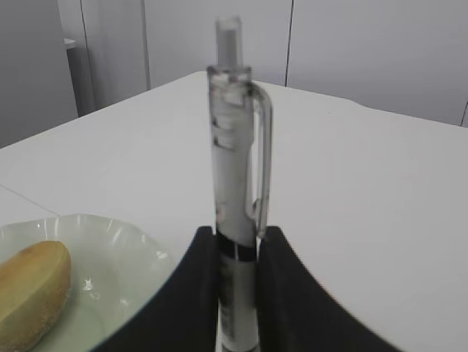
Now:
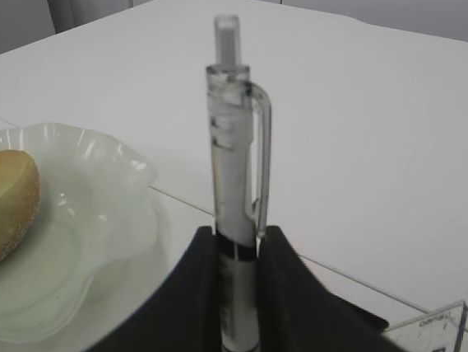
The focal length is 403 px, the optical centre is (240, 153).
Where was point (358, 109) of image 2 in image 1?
[357, 194]
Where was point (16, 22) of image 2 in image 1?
[41, 98]
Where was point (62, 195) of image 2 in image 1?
[89, 281]
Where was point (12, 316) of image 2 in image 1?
out of view
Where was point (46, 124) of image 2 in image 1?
[79, 215]
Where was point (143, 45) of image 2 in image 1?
[161, 128]
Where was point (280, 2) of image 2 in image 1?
[285, 85]
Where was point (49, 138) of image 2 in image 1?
[81, 226]
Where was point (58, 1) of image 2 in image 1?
[81, 77]
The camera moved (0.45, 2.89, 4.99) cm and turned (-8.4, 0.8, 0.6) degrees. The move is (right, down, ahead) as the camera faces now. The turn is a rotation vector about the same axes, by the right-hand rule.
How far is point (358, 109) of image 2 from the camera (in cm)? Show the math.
Same point in image 1: (357, 194)
Lens distortion: small
Without the rotation = (357, 194) rotated by (8.4, -0.8, -0.6) degrees = (351, 134)
Shift in y = 134 - 109 = 25 px
Pixels from centre = 134 - 153 = -19 px
Depth = (focal length * move down - pixels from centre * move ahead) / shift = (403 * 2.89 - (-19) * 4.99) / 25 = (1164.67 - (-94.81)) / 25 = 1259.48 / 25 = 50.4 cm
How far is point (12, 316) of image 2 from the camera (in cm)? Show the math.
Same point in image 1: out of view, so can't triangulate
Depth by eye ~ 27.0 cm
